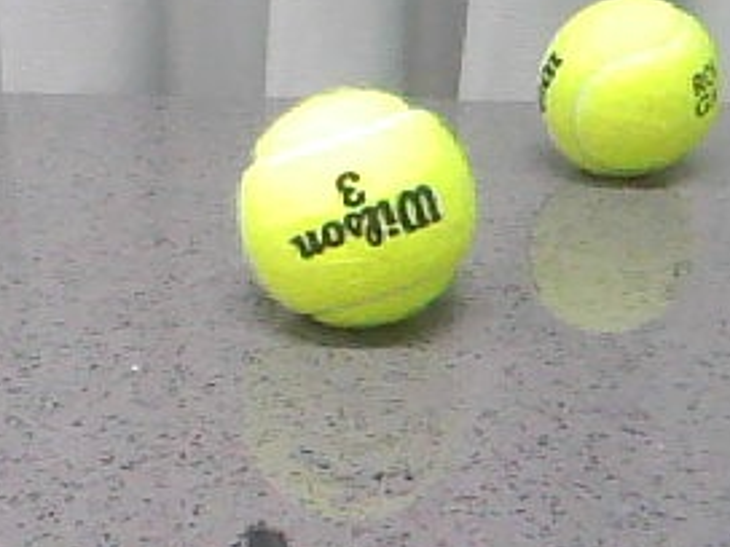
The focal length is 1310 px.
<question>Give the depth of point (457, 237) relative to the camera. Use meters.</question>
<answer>0.361 m</answer>
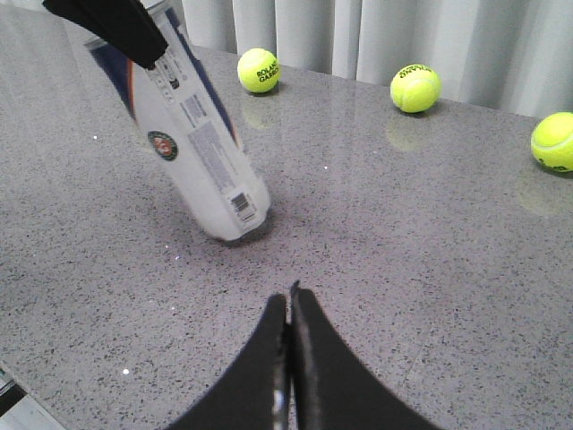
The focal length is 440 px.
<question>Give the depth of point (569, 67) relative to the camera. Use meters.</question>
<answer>0.577 m</answer>
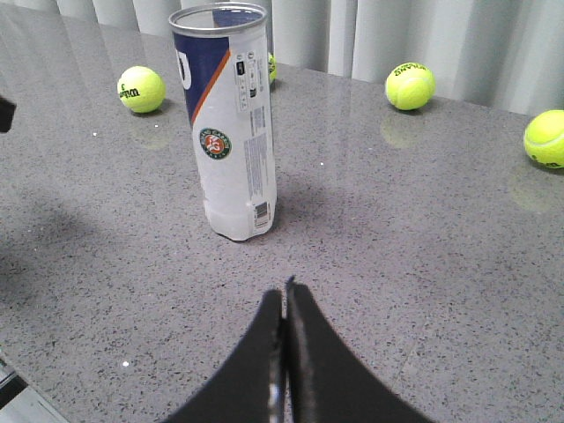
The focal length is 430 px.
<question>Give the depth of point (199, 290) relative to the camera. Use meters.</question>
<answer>0.387 m</answer>
